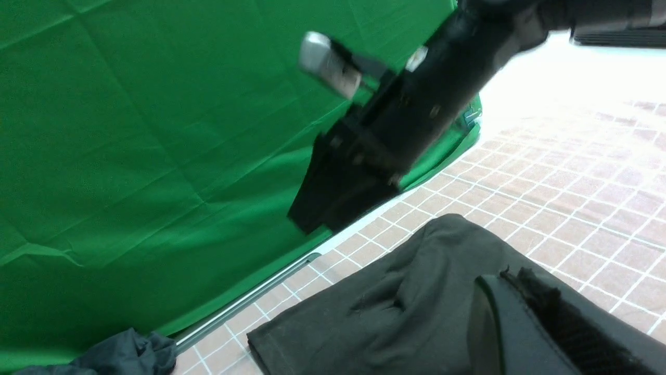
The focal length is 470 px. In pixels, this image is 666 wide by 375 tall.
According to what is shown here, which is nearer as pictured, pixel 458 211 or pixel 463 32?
pixel 463 32

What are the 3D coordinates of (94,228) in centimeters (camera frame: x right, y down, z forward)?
(-28.8, 4.2, 56.6)

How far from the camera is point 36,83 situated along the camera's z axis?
497mm

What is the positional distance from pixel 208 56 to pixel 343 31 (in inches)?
7.88

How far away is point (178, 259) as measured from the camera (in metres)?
0.630

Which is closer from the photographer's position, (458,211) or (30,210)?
(30,210)

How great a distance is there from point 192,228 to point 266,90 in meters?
0.211

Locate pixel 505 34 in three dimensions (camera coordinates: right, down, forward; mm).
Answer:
(114, -107, 316)

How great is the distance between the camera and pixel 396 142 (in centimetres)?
33.4

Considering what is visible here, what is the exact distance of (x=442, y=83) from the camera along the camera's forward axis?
32.5cm

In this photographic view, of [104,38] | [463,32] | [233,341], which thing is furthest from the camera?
[233,341]

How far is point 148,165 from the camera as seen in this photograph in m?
0.581

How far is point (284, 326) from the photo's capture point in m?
0.597

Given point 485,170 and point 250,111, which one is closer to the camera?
point 250,111

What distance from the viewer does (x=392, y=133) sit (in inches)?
13.11

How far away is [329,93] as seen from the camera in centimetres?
69.1

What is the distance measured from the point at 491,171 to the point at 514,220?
13.9 cm

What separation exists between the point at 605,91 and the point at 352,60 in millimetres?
732

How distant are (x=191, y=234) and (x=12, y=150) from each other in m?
0.222

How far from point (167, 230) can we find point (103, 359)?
6.51 inches

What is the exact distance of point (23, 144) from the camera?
0.507 metres

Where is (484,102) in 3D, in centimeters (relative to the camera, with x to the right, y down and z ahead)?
(32.0, -19.5, 100.8)

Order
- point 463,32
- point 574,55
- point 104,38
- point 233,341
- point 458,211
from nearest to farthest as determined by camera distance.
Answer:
point 463,32 < point 104,38 < point 233,341 < point 458,211 < point 574,55
